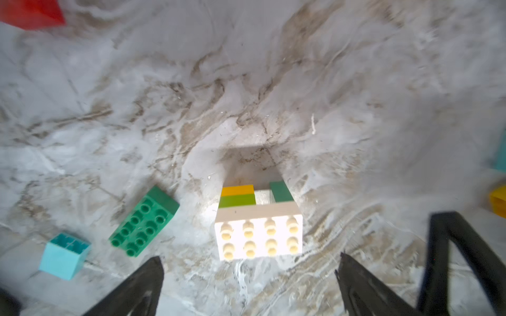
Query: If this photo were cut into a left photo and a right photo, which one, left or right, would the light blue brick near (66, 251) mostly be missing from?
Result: Right.
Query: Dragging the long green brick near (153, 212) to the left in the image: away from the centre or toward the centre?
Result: Away from the centre.
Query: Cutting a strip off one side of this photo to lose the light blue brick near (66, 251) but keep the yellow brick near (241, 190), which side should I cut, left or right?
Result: Left.
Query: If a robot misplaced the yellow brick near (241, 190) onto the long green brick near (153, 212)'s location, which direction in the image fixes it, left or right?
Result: Right.
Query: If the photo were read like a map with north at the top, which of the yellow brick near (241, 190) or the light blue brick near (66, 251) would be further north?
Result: The yellow brick.
